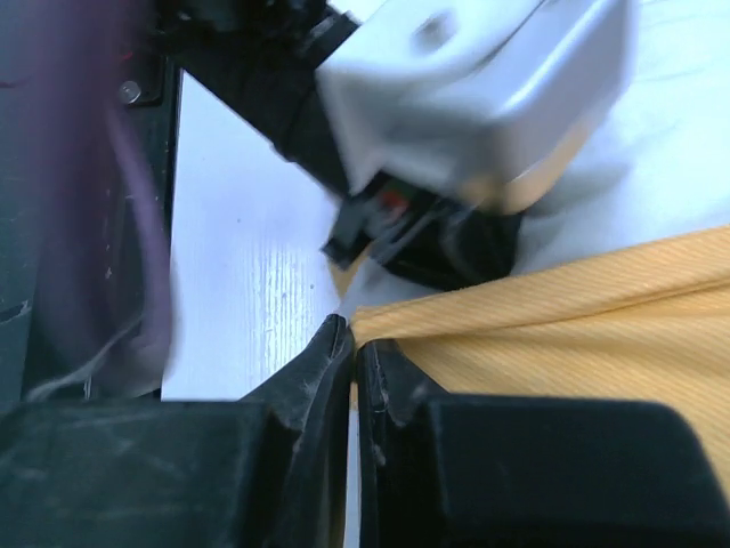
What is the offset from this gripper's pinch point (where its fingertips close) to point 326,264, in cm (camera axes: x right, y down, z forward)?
(-3.1, -2.4, 27.6)

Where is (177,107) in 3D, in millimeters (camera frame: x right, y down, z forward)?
(-204, -180, 492)

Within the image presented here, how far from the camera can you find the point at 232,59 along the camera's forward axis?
15.6 cm

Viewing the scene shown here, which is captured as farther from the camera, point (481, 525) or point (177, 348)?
point (177, 348)

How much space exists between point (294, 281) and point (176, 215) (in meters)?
0.15

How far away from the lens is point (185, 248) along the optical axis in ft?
1.46

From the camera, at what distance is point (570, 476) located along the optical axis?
31 mm

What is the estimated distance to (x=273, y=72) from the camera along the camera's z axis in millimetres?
154

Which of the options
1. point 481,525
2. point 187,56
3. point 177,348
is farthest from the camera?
point 177,348

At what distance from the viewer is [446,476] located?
31 millimetres

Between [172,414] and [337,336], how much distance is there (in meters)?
0.09

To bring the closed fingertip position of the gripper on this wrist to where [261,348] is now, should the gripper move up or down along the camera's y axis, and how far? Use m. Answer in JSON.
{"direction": "down", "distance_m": 0.053}

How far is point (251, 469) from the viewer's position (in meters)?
0.03

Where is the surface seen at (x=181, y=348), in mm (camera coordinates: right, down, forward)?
(-170, 74, 420)

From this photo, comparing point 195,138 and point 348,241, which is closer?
point 348,241

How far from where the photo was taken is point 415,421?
3.6 centimetres

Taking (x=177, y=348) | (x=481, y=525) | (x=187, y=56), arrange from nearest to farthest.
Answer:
(x=481, y=525), (x=187, y=56), (x=177, y=348)

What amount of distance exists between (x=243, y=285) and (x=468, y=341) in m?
0.33

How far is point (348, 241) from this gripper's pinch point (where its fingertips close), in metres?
0.05

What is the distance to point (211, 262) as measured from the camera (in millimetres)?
439

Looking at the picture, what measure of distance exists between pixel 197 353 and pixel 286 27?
33.8cm

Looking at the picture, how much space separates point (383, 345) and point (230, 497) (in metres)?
0.09

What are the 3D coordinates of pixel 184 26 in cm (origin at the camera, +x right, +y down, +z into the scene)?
(-6.1, -8.4, 15.3)

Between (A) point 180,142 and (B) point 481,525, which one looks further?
(A) point 180,142

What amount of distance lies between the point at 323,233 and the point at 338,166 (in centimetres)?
27.4

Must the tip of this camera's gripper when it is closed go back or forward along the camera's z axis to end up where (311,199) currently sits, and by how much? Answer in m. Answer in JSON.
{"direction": "forward", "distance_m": 0.294}

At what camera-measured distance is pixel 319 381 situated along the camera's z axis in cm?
9.0
